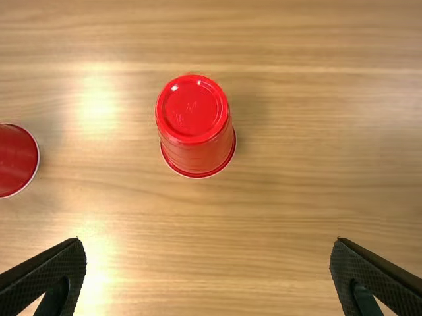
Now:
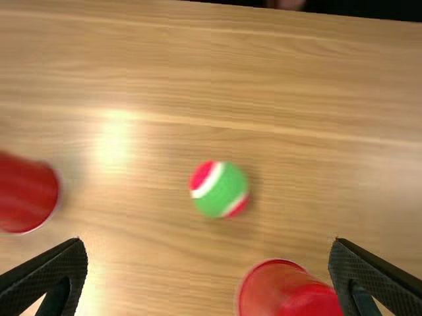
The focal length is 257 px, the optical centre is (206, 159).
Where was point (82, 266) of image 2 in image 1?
on the gripper
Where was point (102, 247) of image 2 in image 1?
[89, 203]
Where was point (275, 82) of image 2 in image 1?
[256, 16]
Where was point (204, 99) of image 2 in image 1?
[179, 41]
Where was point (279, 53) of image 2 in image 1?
out of view
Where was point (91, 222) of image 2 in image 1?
[74, 180]
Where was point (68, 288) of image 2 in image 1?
on the gripper
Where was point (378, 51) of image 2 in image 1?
out of view
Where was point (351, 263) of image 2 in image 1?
on the gripper
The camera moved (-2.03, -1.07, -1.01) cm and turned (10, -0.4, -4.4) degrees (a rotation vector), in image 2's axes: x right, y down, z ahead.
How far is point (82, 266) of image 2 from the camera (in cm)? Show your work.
In image 1: it moves with the camera, so can't triangulate
Depth by eye: about 9.2 cm
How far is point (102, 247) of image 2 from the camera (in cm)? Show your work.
In image 1: (89, 203)
Lens distortion: small
With the camera's turn undone = (89, 203) rotated by (-10, 0.4, 4.4) degrees = (81, 241)
Disparity in x = 81 - 102 = -21 px
Pixels from centre = 81 - 206 = -125 px
Depth = (focal length * move right - pixels from centre * move ahead) / disparity = (257 * (-2.03) - (-125) * (-1.01)) / (-21) = (-521.71 - 126.25) / (-21) = -647.96 / (-21) = 30.9 cm
